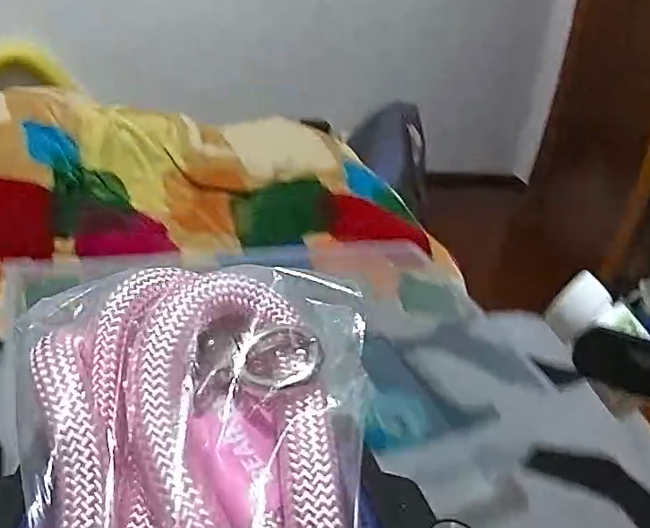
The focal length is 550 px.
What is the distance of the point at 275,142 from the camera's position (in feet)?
2.992

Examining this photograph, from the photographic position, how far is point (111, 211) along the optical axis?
73.0 centimetres

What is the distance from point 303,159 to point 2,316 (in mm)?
541

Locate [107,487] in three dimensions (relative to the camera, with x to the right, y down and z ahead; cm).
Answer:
(-3.7, 4.0, 8.6)

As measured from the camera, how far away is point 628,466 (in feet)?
1.063

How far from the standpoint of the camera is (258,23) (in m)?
1.649

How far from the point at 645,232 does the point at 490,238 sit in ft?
2.575

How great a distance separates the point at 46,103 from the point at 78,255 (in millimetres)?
276

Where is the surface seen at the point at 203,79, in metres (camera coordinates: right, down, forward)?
(-0.372, -0.603, 1.679)

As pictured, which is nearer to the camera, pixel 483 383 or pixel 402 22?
pixel 483 383

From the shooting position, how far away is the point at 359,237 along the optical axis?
76.4 centimetres

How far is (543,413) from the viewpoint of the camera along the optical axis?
1.177ft

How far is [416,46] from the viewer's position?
6.399 ft

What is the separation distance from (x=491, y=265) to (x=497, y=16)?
101.4cm

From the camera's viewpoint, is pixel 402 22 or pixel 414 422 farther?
pixel 402 22

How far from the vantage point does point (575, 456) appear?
12.83 inches

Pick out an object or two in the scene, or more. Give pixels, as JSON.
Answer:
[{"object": "bagged pink rope", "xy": [192, 515]}, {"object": "metal clasp", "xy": [269, 362]}]

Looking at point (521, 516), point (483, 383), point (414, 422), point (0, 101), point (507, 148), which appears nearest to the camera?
point (521, 516)
